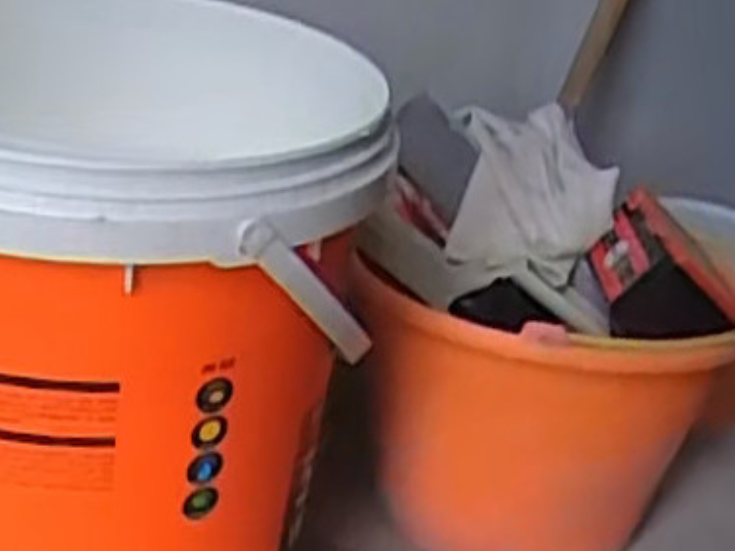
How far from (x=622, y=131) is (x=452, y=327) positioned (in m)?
0.454

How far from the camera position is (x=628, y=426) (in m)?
0.916

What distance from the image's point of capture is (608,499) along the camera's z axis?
95.4 centimetres

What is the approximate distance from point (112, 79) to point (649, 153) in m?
0.595

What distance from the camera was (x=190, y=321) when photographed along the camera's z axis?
58.5cm

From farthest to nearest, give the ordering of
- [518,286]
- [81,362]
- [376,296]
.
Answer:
[518,286] → [376,296] → [81,362]

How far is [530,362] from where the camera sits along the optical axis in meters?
0.841

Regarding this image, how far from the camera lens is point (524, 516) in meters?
0.944

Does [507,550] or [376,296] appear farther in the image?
[507,550]

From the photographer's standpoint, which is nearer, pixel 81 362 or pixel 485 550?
pixel 81 362

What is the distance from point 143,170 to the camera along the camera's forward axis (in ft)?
1.786

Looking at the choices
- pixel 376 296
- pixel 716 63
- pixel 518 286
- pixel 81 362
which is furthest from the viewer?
pixel 716 63

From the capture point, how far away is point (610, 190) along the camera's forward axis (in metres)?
1.007

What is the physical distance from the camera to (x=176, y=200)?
55.0 centimetres

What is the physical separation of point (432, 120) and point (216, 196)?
1.554ft

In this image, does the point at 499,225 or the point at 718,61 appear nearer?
the point at 499,225

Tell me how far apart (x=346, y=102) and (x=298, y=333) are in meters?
0.475

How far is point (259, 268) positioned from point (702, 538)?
693mm

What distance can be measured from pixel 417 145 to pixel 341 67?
0.087m

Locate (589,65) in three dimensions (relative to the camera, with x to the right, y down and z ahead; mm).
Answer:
(182, -173, 1052)

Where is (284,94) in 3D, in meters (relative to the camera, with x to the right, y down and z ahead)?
(-0.065, -0.142, 1.010)

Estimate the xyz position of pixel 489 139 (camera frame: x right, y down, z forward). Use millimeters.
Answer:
(93, -103, 972)

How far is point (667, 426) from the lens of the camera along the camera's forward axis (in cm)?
93.3
